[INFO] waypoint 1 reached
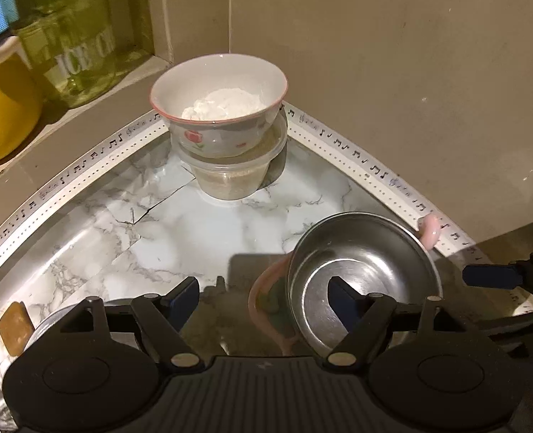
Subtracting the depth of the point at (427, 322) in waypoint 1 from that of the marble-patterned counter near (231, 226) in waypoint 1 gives 8.0 inches.
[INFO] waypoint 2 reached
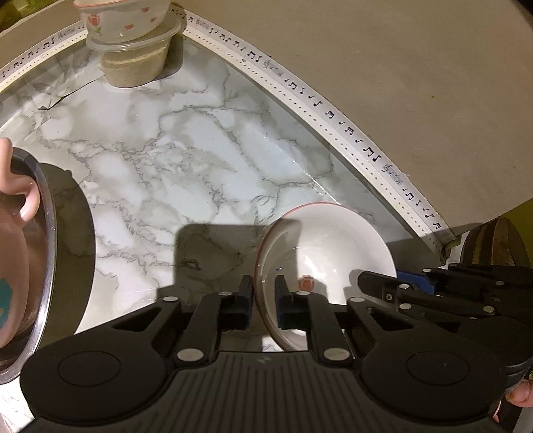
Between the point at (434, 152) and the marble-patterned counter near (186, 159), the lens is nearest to the point at (434, 152).
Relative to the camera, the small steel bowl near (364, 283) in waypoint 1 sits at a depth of 7.6 inches.
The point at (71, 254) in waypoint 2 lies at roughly 6.4 inches from the camera.
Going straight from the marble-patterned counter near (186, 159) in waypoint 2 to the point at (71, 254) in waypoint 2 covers 5.4 inches.
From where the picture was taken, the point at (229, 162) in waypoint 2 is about 9.4 inches away.
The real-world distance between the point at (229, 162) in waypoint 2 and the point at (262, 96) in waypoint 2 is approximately 3.0 inches.
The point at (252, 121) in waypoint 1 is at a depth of 7.1 inches.
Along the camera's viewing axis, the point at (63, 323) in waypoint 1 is 2.6 inches out.
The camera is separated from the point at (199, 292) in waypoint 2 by 7.3 inches.
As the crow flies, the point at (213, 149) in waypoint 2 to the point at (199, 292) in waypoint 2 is 5.4 inches.
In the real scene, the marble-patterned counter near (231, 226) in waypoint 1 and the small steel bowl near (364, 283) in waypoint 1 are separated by 5.6 inches, point to point.
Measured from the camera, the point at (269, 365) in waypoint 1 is 2.3 inches away.
